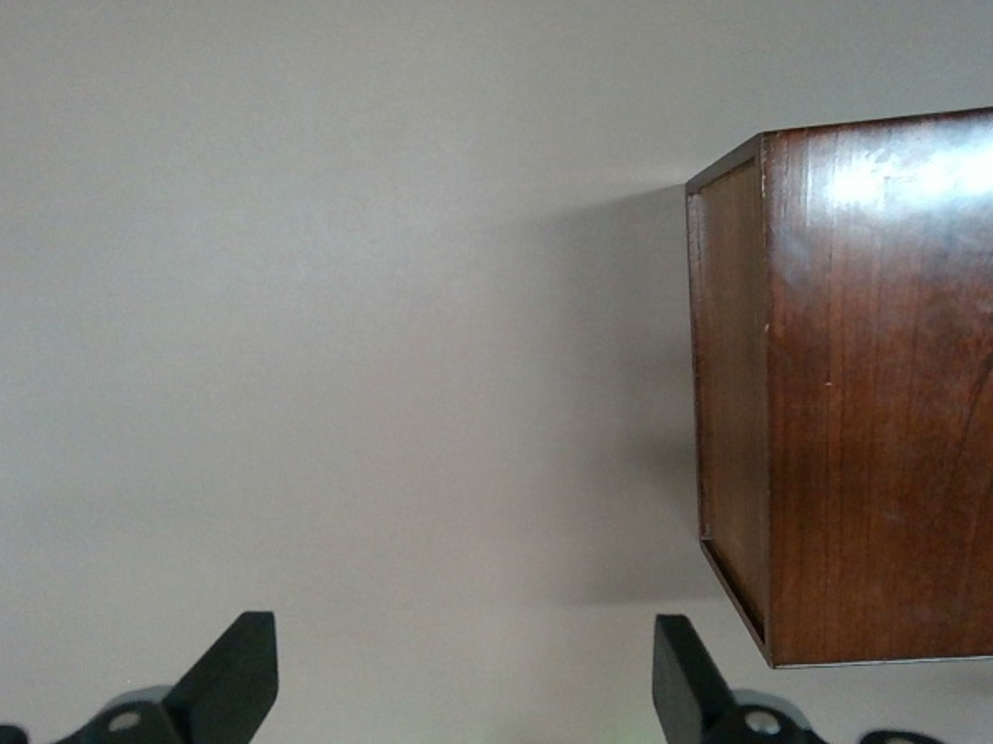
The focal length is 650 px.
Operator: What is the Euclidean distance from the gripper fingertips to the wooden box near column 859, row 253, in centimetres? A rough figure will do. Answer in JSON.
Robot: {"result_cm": 34}
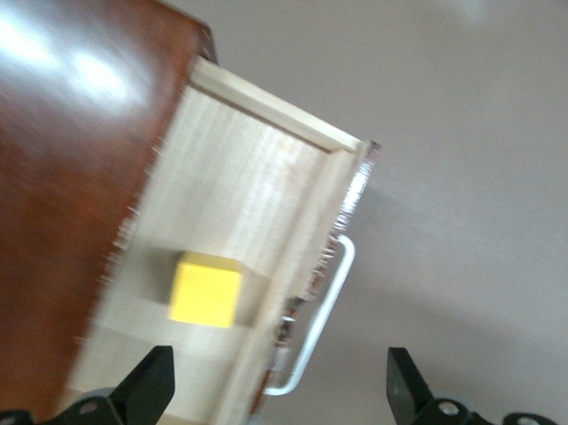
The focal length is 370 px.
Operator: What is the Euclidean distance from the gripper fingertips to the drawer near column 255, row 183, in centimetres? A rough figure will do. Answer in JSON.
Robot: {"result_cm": 22}
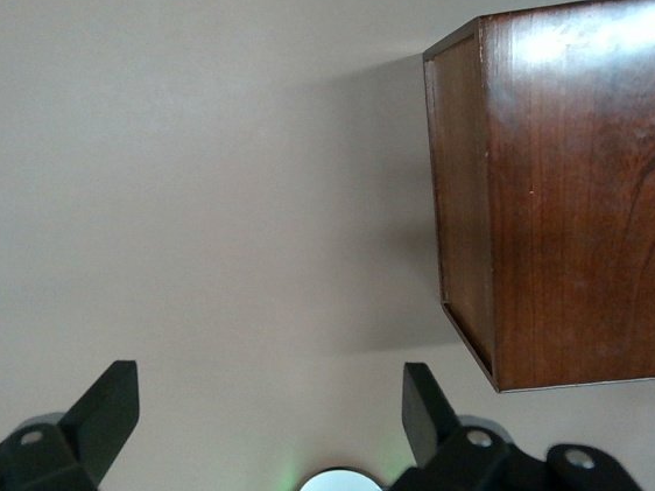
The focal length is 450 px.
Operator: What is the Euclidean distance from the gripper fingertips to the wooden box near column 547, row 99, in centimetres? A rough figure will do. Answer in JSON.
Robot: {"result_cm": 34}
